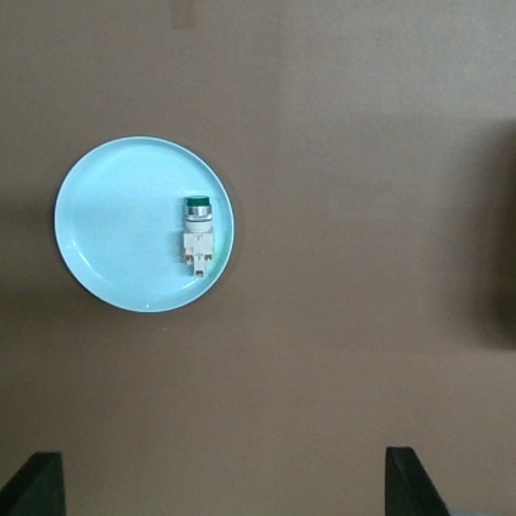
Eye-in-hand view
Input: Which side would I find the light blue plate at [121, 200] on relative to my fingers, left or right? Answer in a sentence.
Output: Compared with the jaws, the light blue plate at [121, 200] is off to the left.
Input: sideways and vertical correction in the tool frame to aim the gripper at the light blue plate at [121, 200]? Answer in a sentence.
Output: The alignment correction needed for the light blue plate at [121, 200] in gripper coordinates is 0.137 metres left and 0.084 metres up.
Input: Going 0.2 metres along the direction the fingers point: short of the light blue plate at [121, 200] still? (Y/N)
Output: Y
